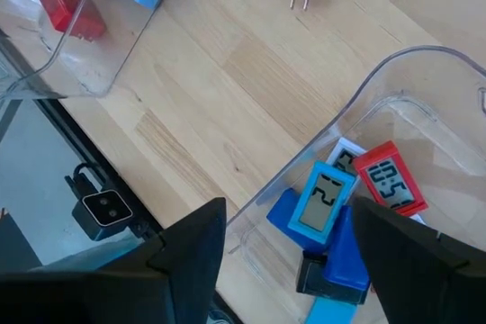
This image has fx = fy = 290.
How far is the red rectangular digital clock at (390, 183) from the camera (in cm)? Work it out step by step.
True size ≈ 3.2 cm
Opposite edges: (372, 193), (409, 173)
Size in the image = √((409 - 372)² + (193 - 173)²) = 42 px
Depth = focal length · true size / size in the image = 290 · 3.2 / 42 = 22.1 cm
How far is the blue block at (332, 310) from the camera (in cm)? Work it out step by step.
True size ≈ 4.1 cm
Opposite edges: (310, 310), (355, 310)
Size in the image = 355 - 310 = 45 px
Depth = focal length · true size / size in the image = 290 · 4.1 / 45 = 26.4 cm
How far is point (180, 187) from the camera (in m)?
0.34
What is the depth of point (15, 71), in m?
0.40
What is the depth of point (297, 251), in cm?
29.5
